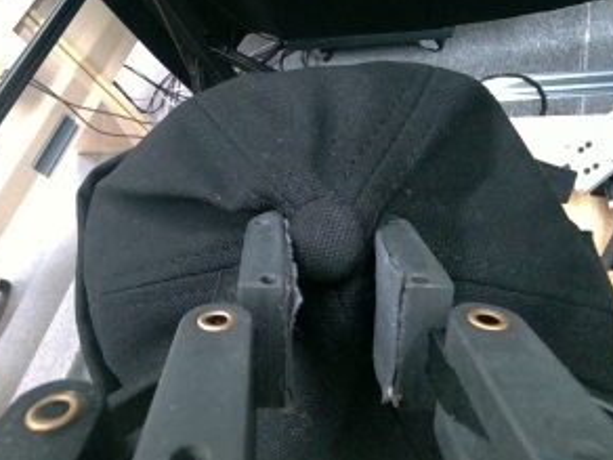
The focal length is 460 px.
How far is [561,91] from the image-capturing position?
124.7 centimetres

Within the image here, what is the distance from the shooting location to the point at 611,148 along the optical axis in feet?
1.172

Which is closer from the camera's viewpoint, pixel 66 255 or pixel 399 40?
pixel 399 40

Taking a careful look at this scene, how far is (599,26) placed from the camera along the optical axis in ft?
4.253

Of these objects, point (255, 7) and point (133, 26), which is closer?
point (133, 26)

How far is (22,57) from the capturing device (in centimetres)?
100.3

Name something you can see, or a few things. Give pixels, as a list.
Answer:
- black cap [339, 171]

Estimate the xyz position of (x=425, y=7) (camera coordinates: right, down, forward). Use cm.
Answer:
(34.3, -64.8, 133.4)

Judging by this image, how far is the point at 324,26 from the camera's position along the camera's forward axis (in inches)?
59.45

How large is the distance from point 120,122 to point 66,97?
0.803 feet

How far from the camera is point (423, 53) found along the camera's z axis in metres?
1.505

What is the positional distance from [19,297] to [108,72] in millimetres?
933

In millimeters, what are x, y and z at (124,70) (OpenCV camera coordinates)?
(-692, -607, 1680)

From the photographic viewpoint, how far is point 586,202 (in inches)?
18.54

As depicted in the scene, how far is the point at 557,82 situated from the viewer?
1.258m

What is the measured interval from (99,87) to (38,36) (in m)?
0.514

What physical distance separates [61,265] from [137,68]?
2.706ft

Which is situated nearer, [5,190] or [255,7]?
[5,190]
